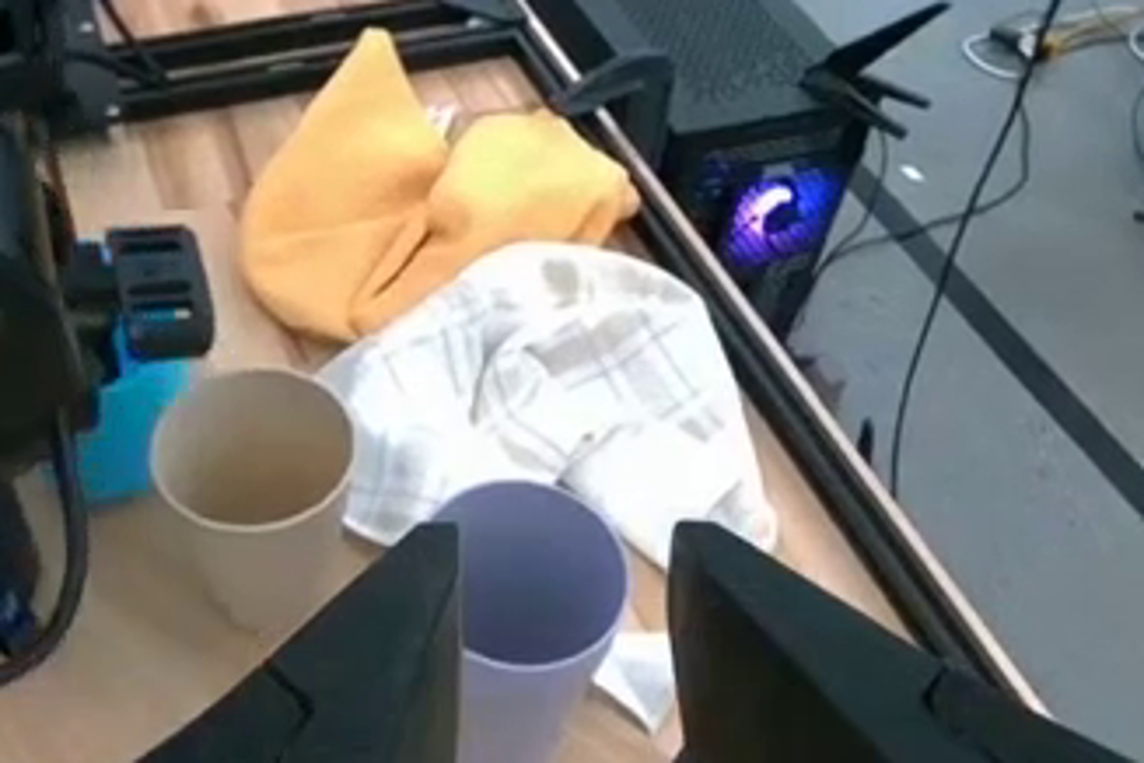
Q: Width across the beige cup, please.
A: 7.3 cm
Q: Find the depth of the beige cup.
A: 49.9 cm
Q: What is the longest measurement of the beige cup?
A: 11.8 cm
